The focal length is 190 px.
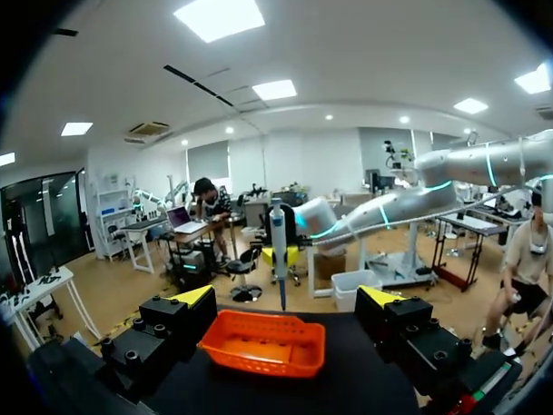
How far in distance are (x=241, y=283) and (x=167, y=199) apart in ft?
6.100

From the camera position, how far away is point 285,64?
1916mm

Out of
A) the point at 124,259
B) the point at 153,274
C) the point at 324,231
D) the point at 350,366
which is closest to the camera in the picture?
the point at 350,366

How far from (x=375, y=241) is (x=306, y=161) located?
2.804 m

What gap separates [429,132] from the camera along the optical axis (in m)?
4.018

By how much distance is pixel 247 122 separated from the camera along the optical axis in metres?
3.947

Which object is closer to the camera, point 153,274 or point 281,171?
point 153,274

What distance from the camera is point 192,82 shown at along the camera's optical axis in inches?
77.72

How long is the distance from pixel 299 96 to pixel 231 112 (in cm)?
137.4

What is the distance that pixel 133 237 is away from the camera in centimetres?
355.9

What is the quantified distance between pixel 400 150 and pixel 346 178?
315.8 cm

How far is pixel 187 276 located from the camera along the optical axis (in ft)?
7.157

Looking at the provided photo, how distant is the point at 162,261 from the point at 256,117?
331.3 centimetres

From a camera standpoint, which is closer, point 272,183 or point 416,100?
point 416,100

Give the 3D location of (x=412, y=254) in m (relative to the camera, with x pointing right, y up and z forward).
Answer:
(1.588, -0.534, 1.795)

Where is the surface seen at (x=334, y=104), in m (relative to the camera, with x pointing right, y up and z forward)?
(1.058, 1.934, 3.122)

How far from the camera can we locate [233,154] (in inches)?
212.89

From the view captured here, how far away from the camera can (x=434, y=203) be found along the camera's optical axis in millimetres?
384

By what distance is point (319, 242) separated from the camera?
1.791ft

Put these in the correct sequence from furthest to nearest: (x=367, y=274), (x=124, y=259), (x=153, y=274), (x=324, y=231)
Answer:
(x=124, y=259) → (x=153, y=274) → (x=367, y=274) → (x=324, y=231)

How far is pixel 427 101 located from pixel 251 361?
4.156m

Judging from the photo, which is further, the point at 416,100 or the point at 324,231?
the point at 416,100

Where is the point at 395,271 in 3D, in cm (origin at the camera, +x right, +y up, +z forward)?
(136.8, -72.0, 182.8)
